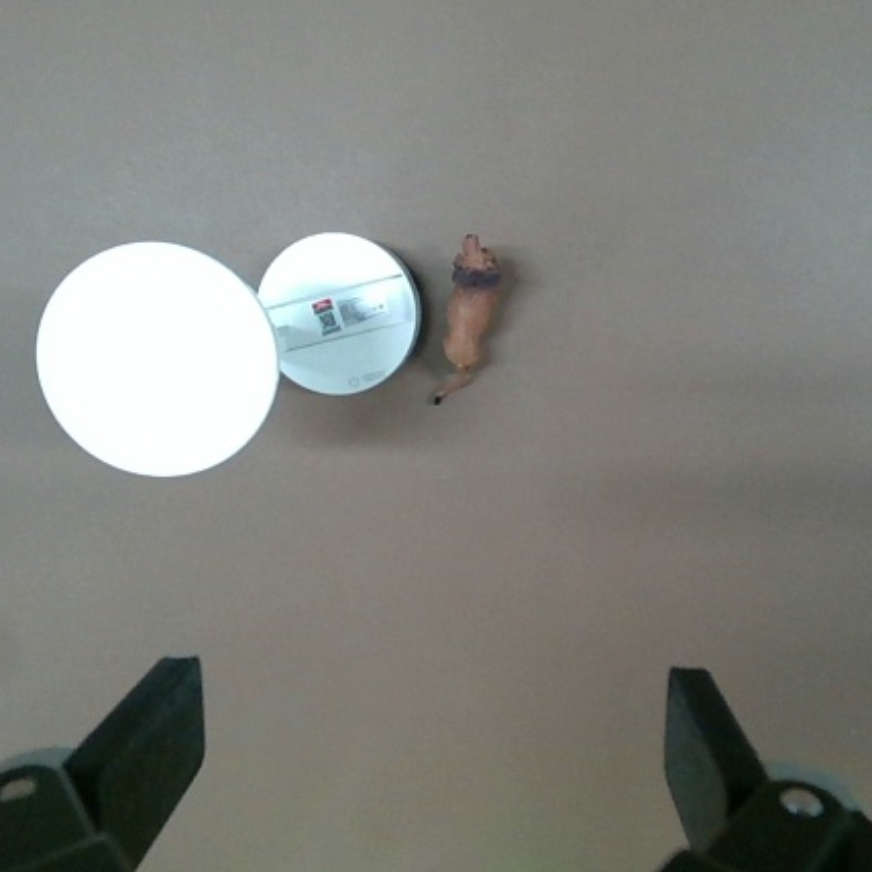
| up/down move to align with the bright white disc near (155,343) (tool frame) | up 77 millimeters |
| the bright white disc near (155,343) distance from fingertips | 287 millimeters |
